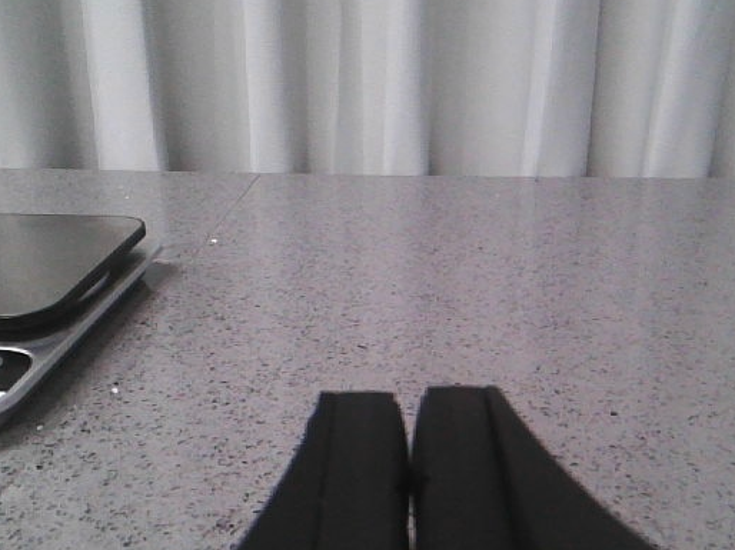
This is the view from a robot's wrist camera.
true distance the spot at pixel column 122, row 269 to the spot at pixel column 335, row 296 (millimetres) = 125
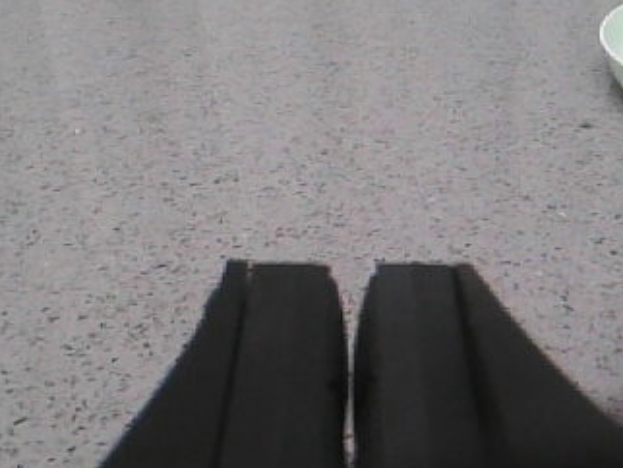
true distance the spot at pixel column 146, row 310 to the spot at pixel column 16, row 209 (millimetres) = 92
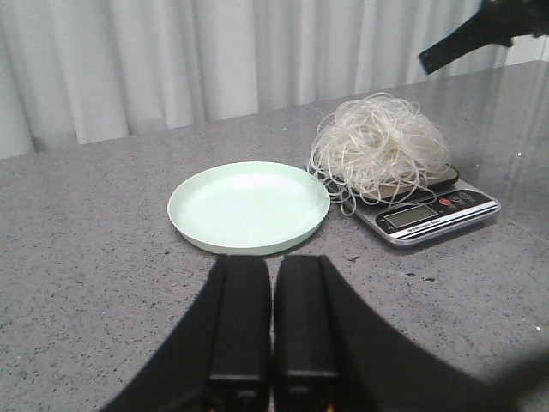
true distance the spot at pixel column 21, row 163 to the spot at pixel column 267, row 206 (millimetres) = 394
